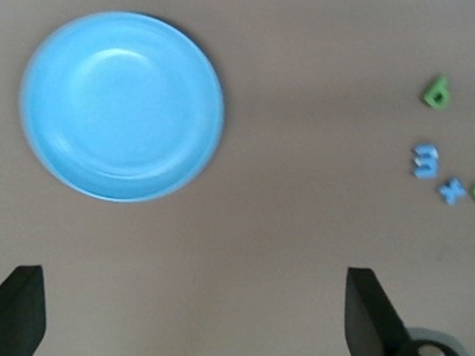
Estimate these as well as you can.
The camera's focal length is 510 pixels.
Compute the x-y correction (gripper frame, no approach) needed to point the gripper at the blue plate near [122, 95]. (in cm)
Left: 10.1 cm; up: 3.9 cm.
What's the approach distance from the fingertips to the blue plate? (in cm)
37.8 cm.
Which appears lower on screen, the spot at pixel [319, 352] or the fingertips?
The spot at pixel [319, 352].
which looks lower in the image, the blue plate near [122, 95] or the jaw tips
The jaw tips.
